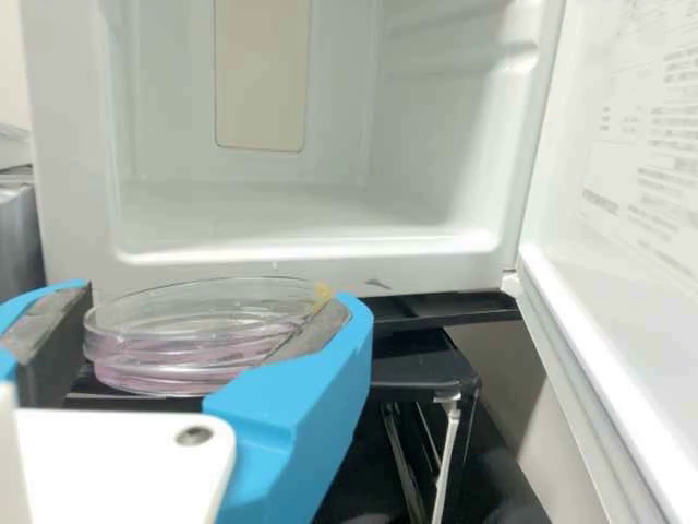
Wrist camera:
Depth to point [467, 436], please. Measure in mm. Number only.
350
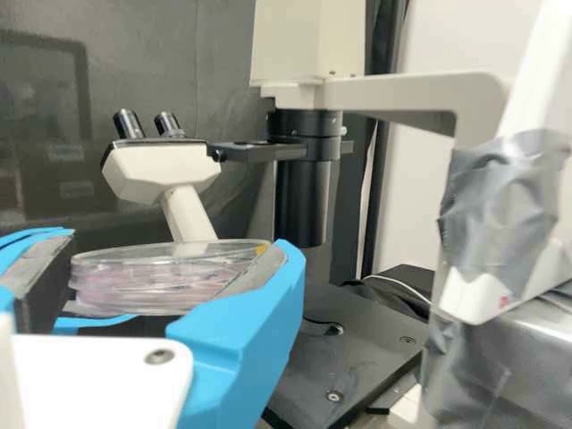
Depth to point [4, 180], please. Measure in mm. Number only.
497
